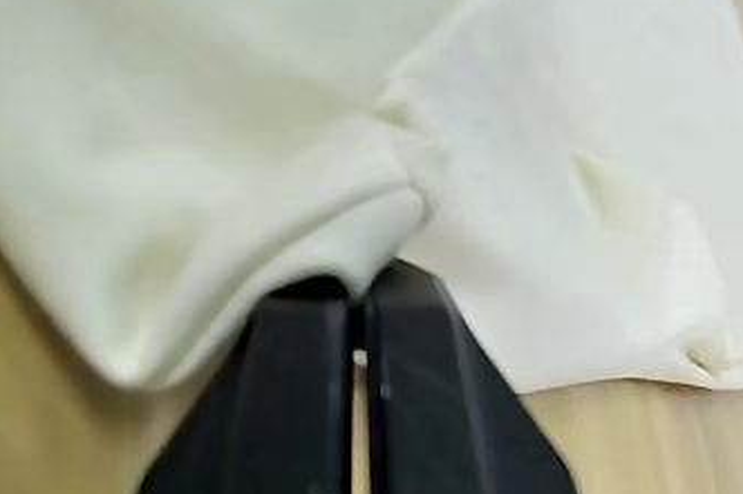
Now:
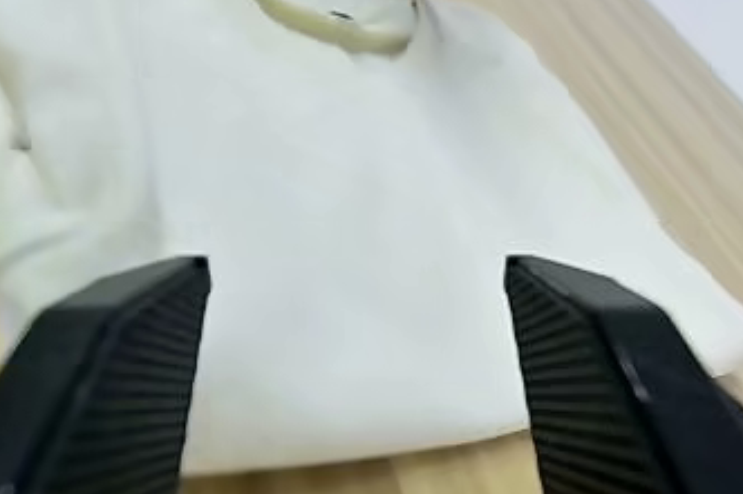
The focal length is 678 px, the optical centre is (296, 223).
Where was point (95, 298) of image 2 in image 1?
on the gripper
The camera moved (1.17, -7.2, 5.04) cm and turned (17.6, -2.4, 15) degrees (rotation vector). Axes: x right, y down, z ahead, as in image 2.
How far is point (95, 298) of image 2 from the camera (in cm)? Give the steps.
In image 1: it moves with the camera, so can't triangulate
Depth ≈ 7.7 cm
